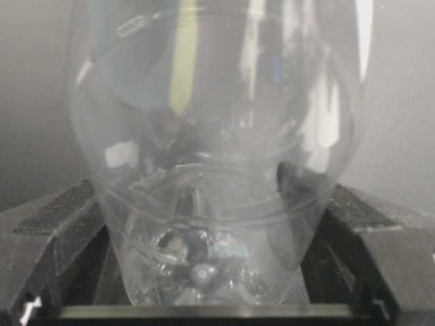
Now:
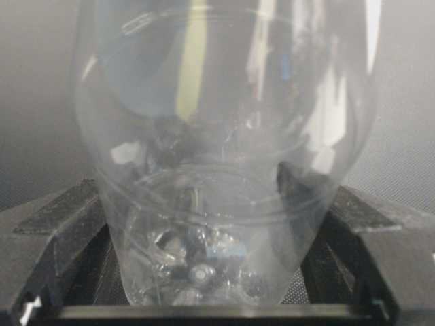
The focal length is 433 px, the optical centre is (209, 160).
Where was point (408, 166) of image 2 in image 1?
[408, 166]
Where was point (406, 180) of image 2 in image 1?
[406, 181]
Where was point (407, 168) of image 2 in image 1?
[407, 168]
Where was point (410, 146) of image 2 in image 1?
[410, 147]
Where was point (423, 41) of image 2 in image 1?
[423, 43]
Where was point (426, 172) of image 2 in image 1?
[426, 172]
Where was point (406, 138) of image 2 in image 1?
[406, 139]
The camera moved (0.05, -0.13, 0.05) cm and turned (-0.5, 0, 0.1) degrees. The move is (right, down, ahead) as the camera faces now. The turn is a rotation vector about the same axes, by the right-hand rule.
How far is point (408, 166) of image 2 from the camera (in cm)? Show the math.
In image 1: (408, 166)
Lens distortion: small
Corrected for the turn = (408, 166) rotated by (0.5, 0, -0.1) degrees = (408, 162)
Parallax in y = 162 - 166 = -4 px, too small to triangulate
Estimated depth ≈ 16.2 cm
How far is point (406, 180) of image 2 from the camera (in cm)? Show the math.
In image 1: (406, 181)
Lens distortion: small
Corrected for the turn = (406, 181) rotated by (0.5, 0, -0.1) degrees = (406, 177)
Parallax in y = 177 - 180 = -3 px, too small to triangulate
Estimated depth ≈ 16.0 cm
